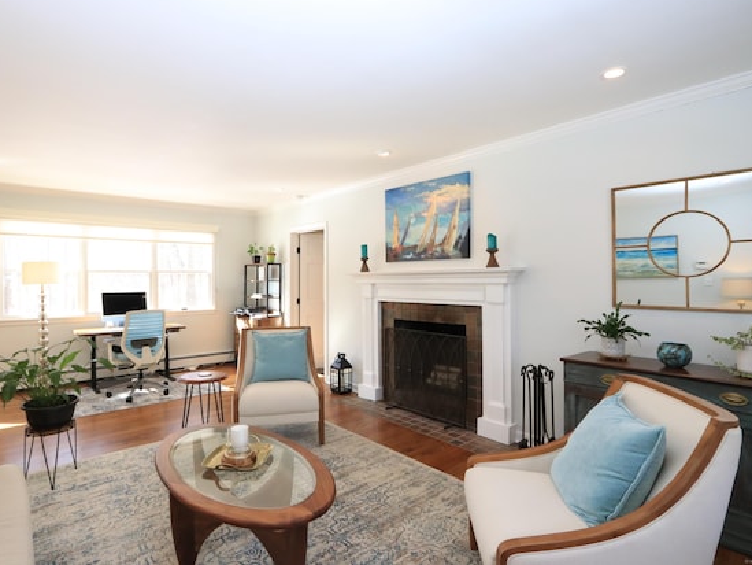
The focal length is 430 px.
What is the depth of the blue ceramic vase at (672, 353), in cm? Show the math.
Opposite edges: (656, 355), (692, 355)
Real size ≈ 20.7 cm
Apparent size = 692 − 656 = 36 px
Distance = focal length × real size / apparent size = 430 × 20.7 / 36 = 247.2 cm
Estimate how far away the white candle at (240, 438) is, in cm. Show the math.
Opposite edges: (238, 424), (238, 453)
Real size ≈ 13.9 cm
Apparent size = 453 − 424 = 29 px
Distance = focal length × real size / apparent size = 430 × 13.9 / 29 = 206.1 cm
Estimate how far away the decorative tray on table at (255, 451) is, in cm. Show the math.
Opposite edges: (204, 460), (270, 456)
Real size ≈ 31.9 cm
Apparent size = √((270 − 204)² + (460 − 456)²) = 66 px
Distance = focal length × real size / apparent size = 430 × 31.9 / 66 = 207.8 cm
